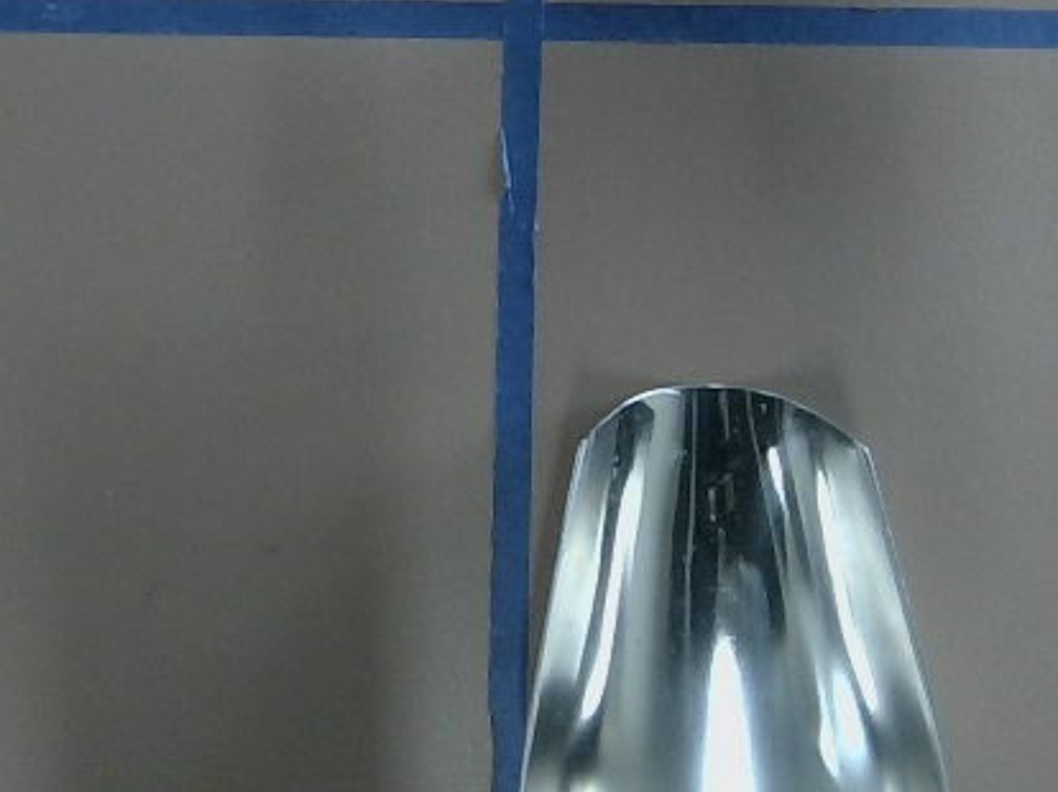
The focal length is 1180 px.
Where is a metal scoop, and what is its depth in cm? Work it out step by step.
Location: (737, 693)
Edges: (540, 642), (913, 642)
Size in pixels = 913 − 540 = 373 px
Actual size ≈ 9.2 cm
Depth = focal length × actual size / size in pixels = 1180 × 9.2 / 373 = 29.1 cm
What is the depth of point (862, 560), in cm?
29.2
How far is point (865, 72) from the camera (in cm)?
30.9
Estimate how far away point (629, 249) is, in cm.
30.8
